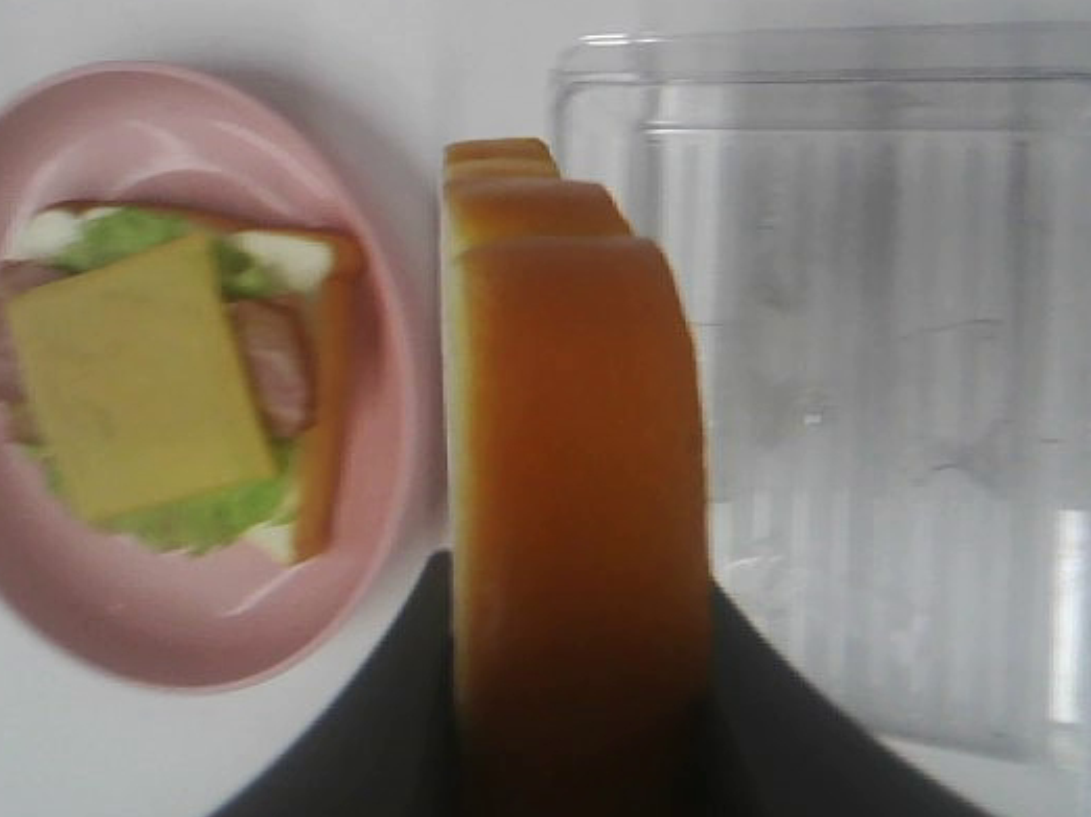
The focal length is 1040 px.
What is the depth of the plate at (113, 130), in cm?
34.3
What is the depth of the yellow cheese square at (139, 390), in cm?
34.1
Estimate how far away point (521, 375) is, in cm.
7.5
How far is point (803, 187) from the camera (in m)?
0.30
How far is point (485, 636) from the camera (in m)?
0.07
